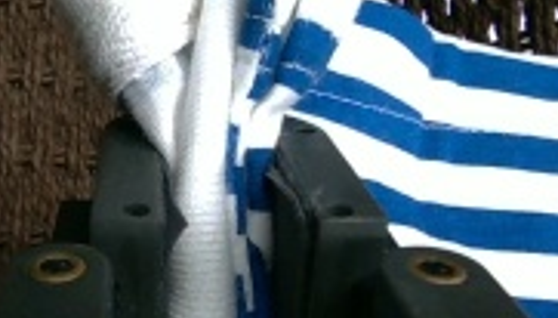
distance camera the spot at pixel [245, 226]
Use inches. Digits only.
3.9

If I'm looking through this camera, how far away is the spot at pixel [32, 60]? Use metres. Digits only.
0.202

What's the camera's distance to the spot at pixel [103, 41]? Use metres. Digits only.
0.096

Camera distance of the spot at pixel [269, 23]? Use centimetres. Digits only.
10.2

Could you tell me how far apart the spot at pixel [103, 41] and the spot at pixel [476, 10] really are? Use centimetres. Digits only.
14.9

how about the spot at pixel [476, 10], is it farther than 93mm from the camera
Yes.

